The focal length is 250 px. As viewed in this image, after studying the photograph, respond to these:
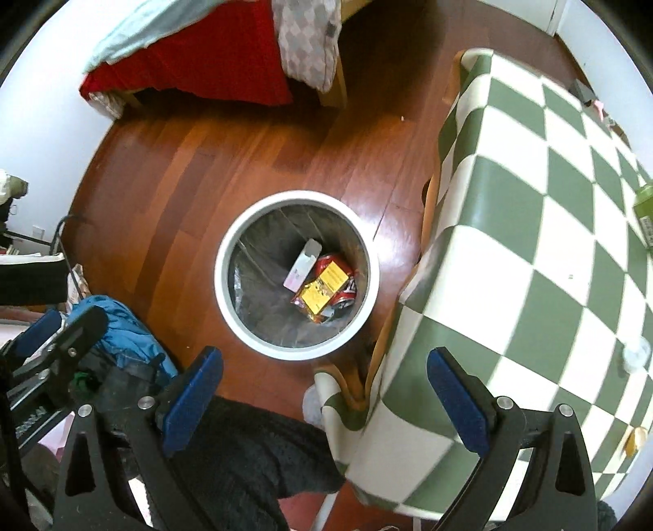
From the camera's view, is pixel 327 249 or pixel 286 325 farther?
pixel 327 249

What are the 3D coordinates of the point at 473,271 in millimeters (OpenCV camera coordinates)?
(111, -5, 164)

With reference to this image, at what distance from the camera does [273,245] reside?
48.1 cm

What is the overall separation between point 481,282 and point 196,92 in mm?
1075

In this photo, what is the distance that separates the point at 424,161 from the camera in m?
0.628

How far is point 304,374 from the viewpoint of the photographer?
2.005 ft

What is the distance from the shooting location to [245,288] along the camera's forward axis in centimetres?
42.0

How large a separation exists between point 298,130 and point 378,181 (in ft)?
1.064

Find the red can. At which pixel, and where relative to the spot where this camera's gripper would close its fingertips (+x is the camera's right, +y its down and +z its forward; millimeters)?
(345, 282), offset (40, -27, 366)

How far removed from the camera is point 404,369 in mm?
176

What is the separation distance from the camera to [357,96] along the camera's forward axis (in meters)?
0.700

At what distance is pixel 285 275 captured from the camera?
0.568 metres

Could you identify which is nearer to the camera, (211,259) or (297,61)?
(297,61)

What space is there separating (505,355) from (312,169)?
0.675 meters

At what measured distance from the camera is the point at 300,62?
0.447 m

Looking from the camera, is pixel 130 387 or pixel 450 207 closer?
pixel 450 207

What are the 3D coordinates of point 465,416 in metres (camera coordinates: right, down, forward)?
(0.050, 0.049, 0.069)

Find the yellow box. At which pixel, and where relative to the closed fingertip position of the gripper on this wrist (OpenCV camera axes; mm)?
(325, 286), offset (0, -18, 377)

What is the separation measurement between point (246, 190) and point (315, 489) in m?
0.772
